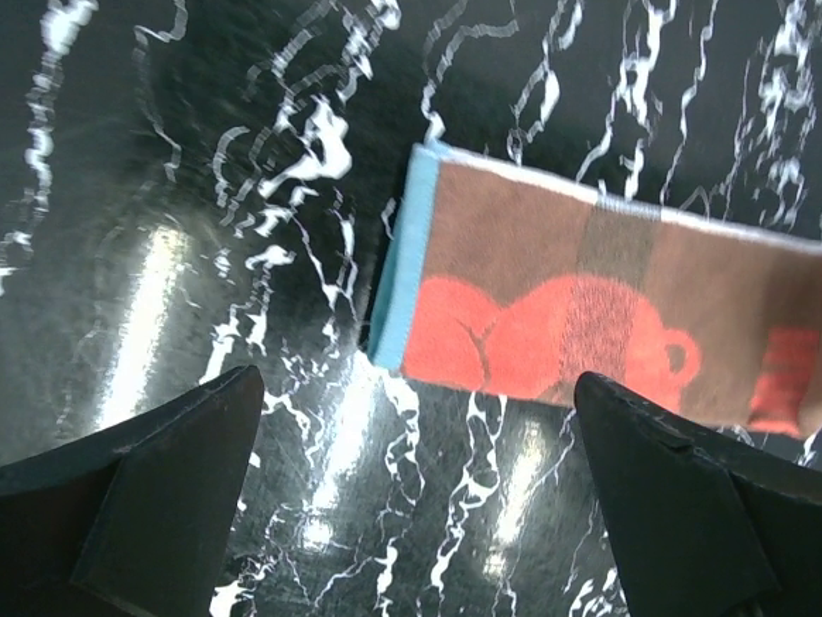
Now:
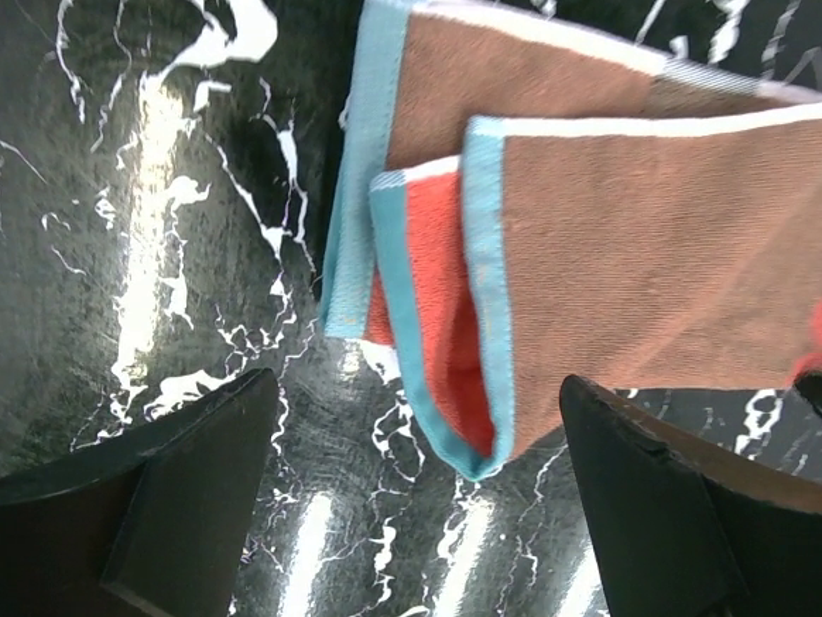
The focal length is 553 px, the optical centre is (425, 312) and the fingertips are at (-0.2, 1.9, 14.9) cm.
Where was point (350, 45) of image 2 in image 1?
[400, 175]
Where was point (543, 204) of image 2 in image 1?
[526, 280]
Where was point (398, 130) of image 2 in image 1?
[434, 229]
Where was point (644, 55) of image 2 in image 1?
[585, 191]
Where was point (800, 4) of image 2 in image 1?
[678, 165]
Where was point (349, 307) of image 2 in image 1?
[393, 345]
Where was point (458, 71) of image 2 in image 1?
[471, 196]
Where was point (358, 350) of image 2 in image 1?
[381, 384]
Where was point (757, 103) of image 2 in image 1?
[663, 221]
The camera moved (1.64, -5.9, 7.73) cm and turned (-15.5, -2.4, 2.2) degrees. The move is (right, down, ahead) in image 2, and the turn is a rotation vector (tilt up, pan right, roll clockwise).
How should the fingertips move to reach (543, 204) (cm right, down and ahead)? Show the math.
In image 1: (526, 280)
Lens distortion: small
Corrected for the turn = (526, 280) rotated by (15.5, 2.4, -2.2) degrees = (552, 118)
Shift in y = 118 − 204 = -86 px
Pixels from centre = 118 − 312 = -194 px
Depth = (focal length × move down − pixels from centre × move ahead) / shift = (553 × (-5.9) − (-194) × 7.73) / (-86) = (-3262.7 − (-1499.62)) / (-86) = -1763.08 / (-86) = 20.5 cm
Right of the camera = (x − centre x) × depth / focal length = (543 − 425) × 20.5 / 553 = 4.4 cm
Down from the camera = (y − centre y) × depth / focal length = (204 − 312) × 20.5 / 553 = -4.0 cm
From the fingertips = (right, down, depth) − fingertips = (4.4, -4.0, 20.5) − (-0.2, 1.9, 14.9) = (4.6, -5.9, 5.6) cm
Between the fingers? no
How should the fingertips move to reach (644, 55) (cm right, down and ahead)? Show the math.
In image 1: (585, 191)
Lens distortion: small
Corrected for the turn = (585, 191) rotated by (15.5, 2.4, -2.2) degrees = (621, 9)
Shift in y = 9 − 55 = -46 px
Pixels from centre = 9 − 312 = -303 px
Depth = (focal length × move down − pixels from centre × move ahead) / shift = (553 × (-5.9) − (-303) × 7.73) / (-46) = (-3262.7 − (-2342.19)) / (-46) = -920.51 / (-46) = 20.0 cm
Right of the camera = (x − centre x) × depth / focal length = (644 − 425) × 20.0 / 553 = 7.9 cm
Down from the camera = (y − centre y) × depth / focal length = (55 − 312) × 20.0 / 553 = -9.3 cm
From the fingertips = (right, down, depth) − fingertips = (7.9, -9.3, 20.0) − (-0.2, 1.9, 14.9) = (8.1, -11.2, 5.1) cm
Between the fingers? no
